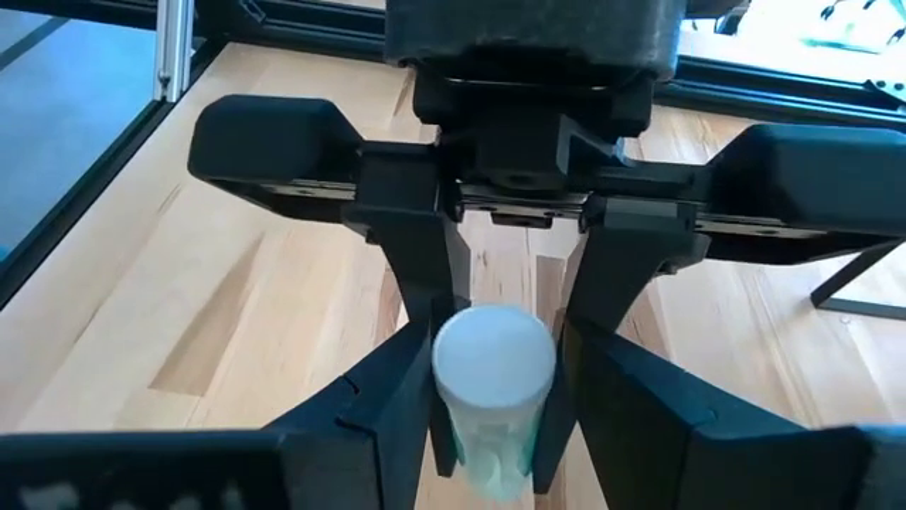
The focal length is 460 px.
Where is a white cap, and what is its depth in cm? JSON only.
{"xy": [491, 354], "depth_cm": 9.2}
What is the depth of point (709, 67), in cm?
48.3
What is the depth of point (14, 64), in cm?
151.2
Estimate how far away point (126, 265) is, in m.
0.29
